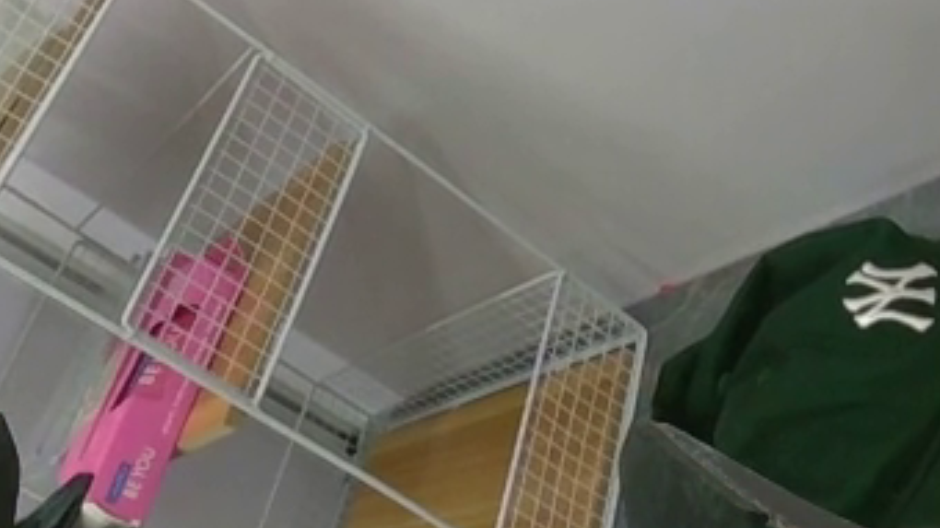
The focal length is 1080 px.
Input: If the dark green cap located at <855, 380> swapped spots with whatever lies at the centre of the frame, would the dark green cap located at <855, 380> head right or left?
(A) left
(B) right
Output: A
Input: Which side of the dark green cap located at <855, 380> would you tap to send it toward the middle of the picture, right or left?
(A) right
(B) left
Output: A
